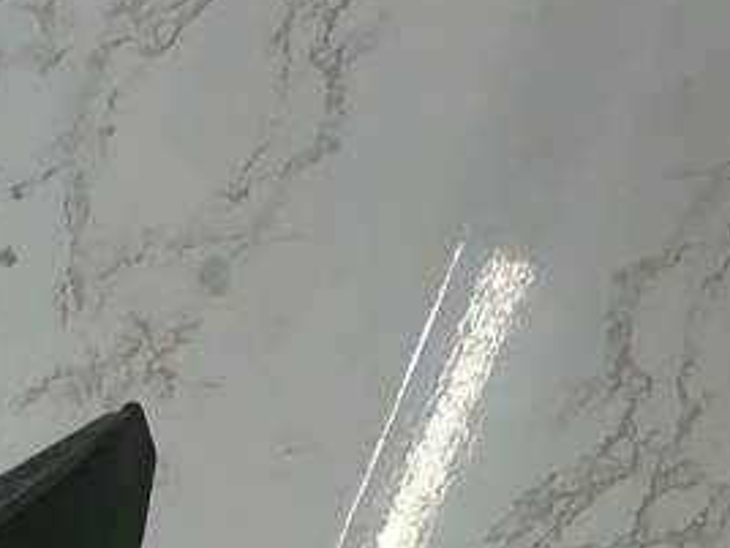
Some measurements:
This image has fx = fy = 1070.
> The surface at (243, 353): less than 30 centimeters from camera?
no
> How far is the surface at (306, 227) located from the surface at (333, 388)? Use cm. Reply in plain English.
I'd say 6 centimeters.
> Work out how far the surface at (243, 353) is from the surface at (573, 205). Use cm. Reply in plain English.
I get 12 centimeters.
